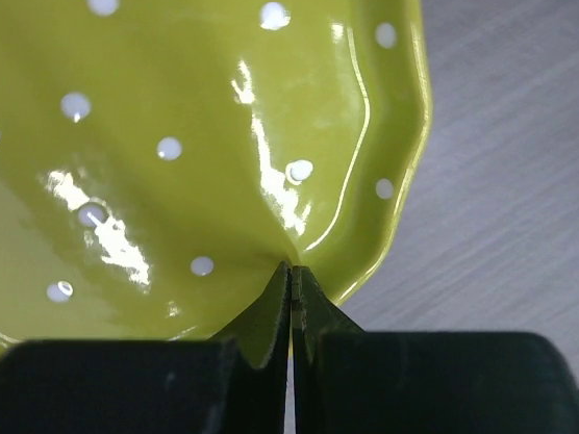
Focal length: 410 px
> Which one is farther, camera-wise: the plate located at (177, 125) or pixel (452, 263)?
pixel (452, 263)
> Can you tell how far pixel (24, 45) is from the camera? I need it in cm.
11.6
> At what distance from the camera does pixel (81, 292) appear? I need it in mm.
145
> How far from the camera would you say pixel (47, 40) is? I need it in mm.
117
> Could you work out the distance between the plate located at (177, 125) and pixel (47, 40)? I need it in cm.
4.1
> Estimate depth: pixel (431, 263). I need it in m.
0.183
